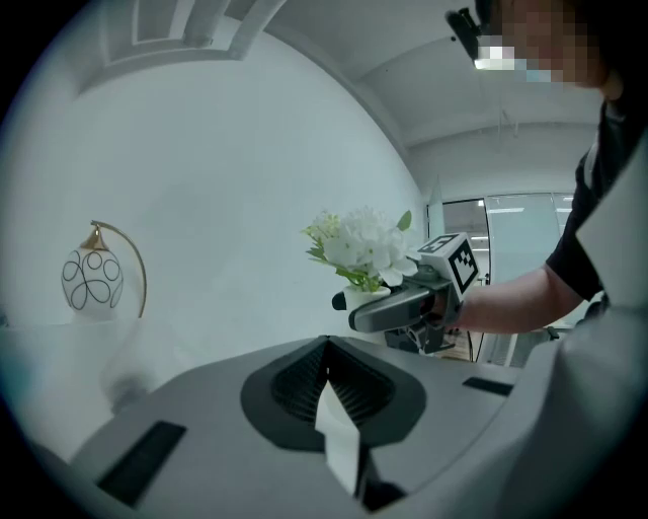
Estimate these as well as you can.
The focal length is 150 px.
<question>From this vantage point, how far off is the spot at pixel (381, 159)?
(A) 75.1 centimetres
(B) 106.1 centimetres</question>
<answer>(B) 106.1 centimetres</answer>
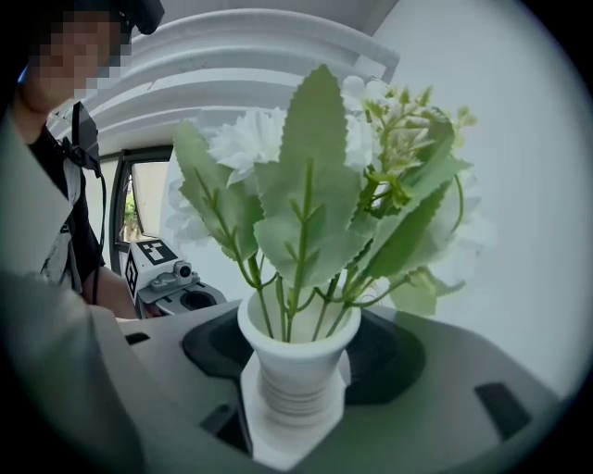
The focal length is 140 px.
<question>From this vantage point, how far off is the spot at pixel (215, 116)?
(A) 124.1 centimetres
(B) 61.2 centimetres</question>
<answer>(B) 61.2 centimetres</answer>
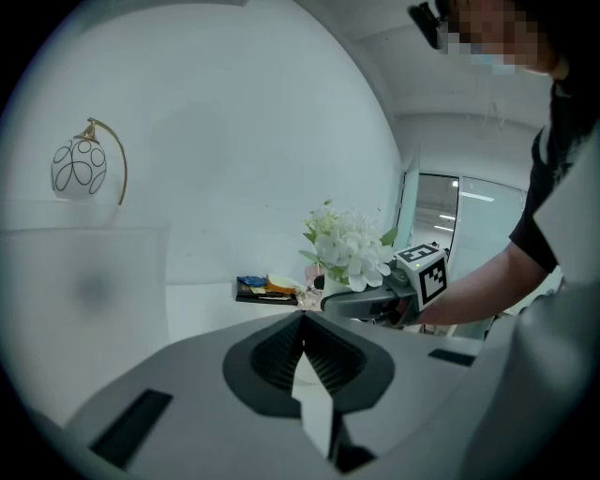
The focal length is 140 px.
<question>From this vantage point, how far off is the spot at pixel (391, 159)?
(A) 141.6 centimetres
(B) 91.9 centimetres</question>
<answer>(A) 141.6 centimetres</answer>
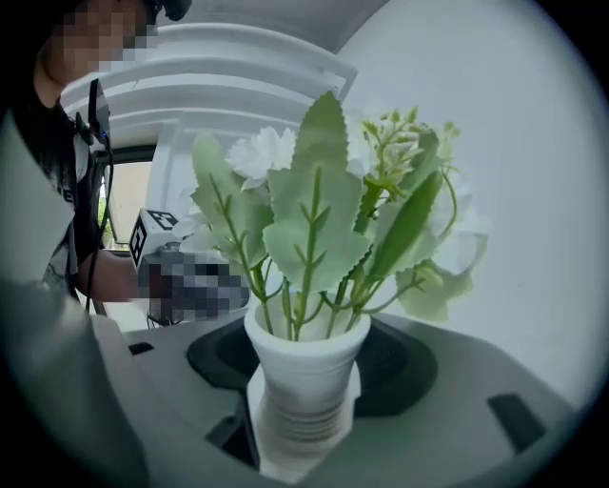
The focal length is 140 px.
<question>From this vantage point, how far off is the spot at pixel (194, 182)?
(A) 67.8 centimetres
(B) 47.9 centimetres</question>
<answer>(A) 67.8 centimetres</answer>
